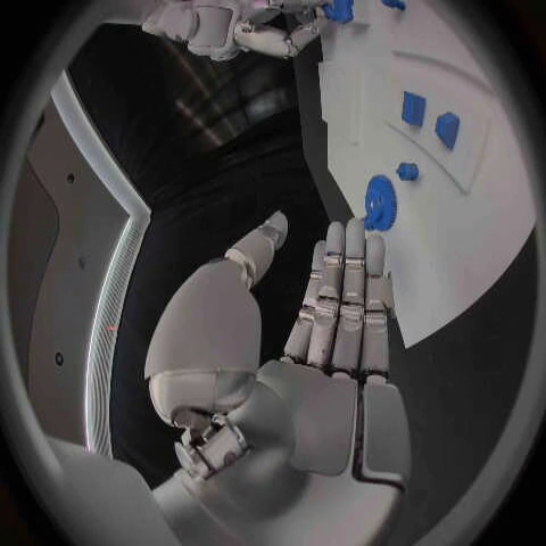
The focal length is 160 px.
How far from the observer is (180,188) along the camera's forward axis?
128.3 cm

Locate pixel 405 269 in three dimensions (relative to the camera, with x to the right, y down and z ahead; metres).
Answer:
(0.162, -0.006, 0.147)

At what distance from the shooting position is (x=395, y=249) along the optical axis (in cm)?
16.4

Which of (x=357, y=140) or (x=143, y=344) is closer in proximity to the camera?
(x=357, y=140)

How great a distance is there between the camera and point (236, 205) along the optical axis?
1022 millimetres

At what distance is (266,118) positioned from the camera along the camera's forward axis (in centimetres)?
90.3

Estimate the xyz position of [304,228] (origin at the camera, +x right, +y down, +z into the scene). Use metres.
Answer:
(0.168, -0.207, 0.825)

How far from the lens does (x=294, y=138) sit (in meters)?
1.019

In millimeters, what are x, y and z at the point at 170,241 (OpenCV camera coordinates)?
(-867, -221, 1106)

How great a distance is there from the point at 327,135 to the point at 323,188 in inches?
6.88

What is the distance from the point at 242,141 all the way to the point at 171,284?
3.355 feet

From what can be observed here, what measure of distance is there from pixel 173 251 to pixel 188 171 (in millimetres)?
632

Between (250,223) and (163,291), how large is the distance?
0.741 metres

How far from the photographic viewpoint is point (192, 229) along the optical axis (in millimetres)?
1065

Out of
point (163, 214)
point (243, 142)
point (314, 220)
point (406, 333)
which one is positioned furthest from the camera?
point (163, 214)

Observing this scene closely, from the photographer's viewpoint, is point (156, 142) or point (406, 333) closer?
point (406, 333)

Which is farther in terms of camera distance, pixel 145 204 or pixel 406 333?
pixel 145 204

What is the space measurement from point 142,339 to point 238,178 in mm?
1249

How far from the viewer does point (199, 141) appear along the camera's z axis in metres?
0.979

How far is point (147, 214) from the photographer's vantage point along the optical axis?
4.382ft

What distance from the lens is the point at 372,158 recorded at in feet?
0.537

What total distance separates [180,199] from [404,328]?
1707mm

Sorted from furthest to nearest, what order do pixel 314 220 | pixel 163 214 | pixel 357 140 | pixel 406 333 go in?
pixel 163 214, pixel 314 220, pixel 357 140, pixel 406 333
